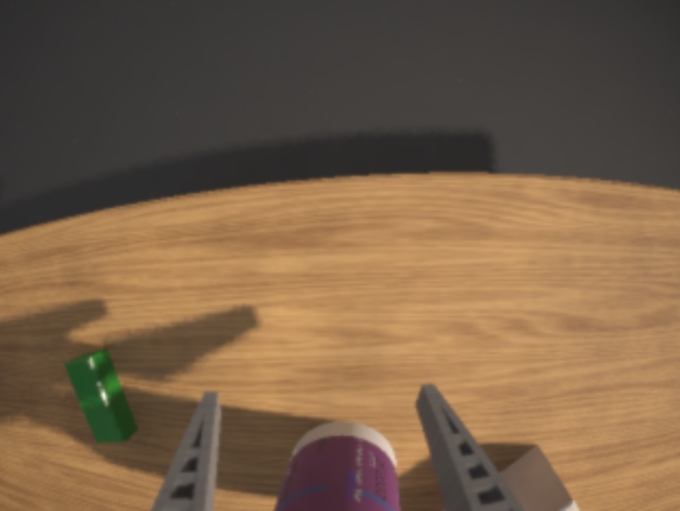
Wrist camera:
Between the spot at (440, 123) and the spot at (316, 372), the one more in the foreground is the spot at (316, 372).
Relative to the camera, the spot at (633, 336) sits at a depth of 18.4 cm.
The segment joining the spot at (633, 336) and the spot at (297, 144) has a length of 82.1 cm.
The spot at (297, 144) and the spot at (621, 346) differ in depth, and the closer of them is the spot at (621, 346).
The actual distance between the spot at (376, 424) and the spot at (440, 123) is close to 82.4 cm.
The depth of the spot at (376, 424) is 19.6 cm.
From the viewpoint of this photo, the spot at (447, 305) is 18.9 cm away.
